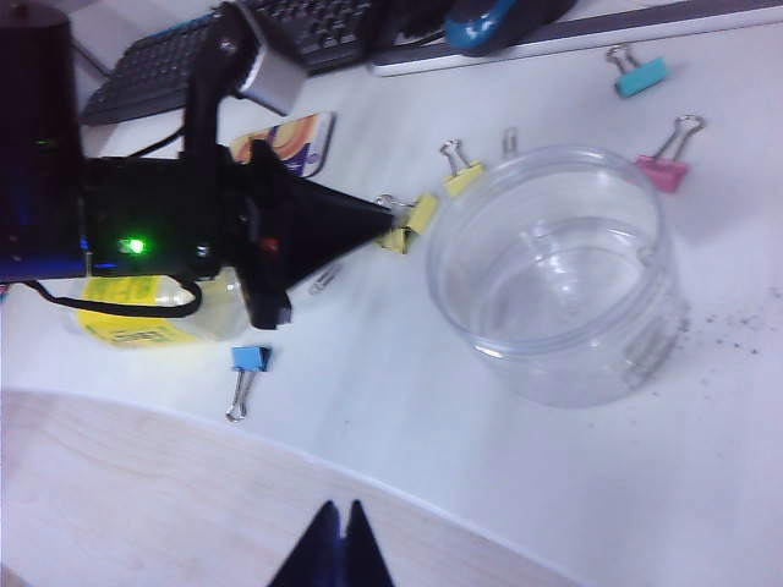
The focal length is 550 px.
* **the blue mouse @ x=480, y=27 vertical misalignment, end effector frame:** 0.038 metres up.
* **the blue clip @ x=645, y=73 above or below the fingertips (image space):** Above.
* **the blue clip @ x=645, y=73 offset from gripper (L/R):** 0.141 metres to the right.
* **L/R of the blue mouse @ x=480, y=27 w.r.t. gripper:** Right.
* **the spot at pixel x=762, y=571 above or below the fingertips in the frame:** Below.
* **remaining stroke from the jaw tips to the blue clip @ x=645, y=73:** 0.271 metres.
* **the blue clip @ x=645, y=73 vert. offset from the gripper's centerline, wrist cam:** 0.022 metres up.
